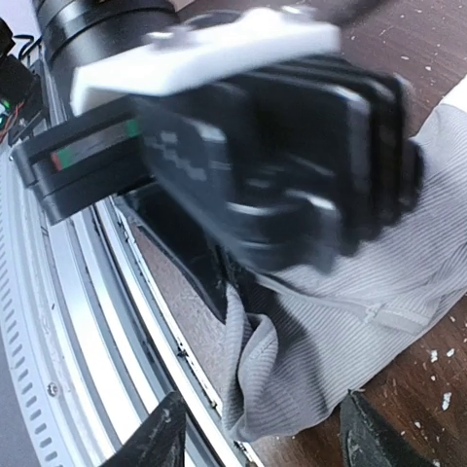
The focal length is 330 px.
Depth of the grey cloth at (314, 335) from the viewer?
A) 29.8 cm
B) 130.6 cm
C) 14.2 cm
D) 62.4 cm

C) 14.2 cm

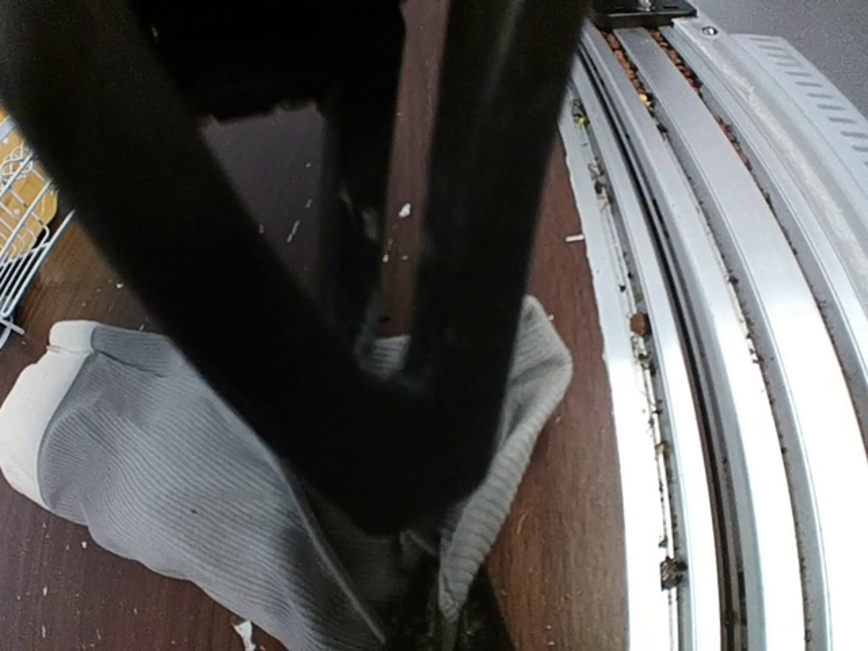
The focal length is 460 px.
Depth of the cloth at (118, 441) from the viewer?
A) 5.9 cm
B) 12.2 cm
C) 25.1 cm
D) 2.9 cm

B) 12.2 cm

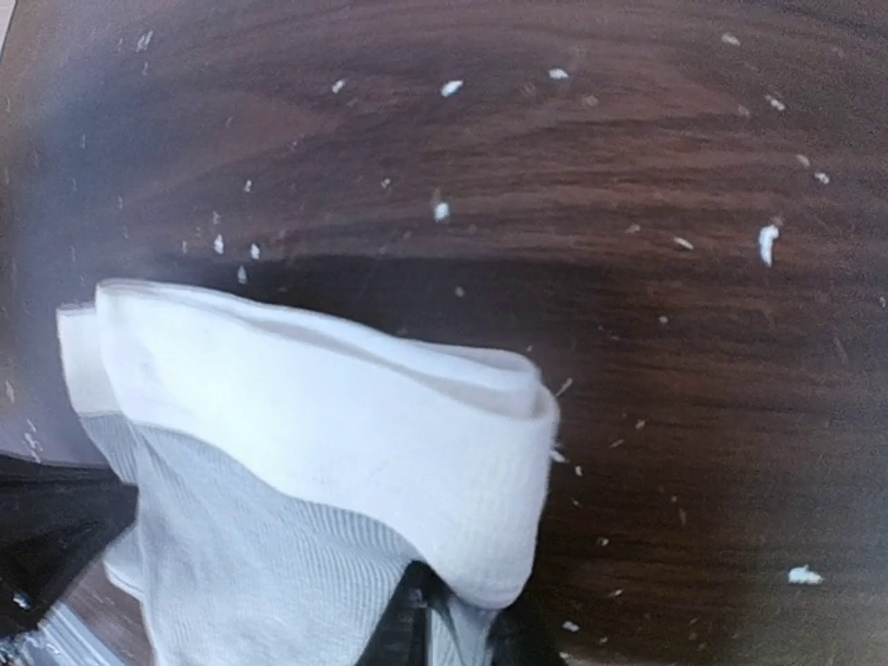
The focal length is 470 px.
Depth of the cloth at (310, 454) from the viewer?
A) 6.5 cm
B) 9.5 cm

B) 9.5 cm

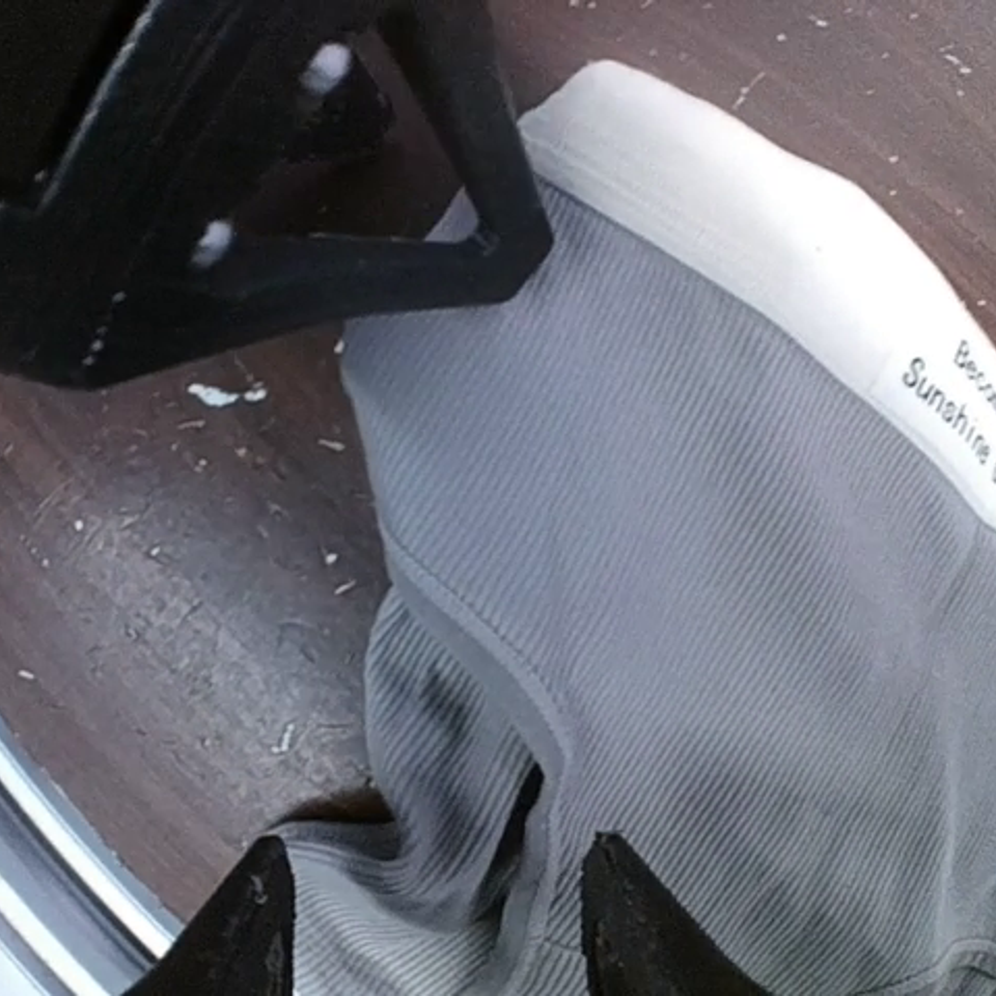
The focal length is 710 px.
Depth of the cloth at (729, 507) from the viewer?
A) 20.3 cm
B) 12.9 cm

B) 12.9 cm

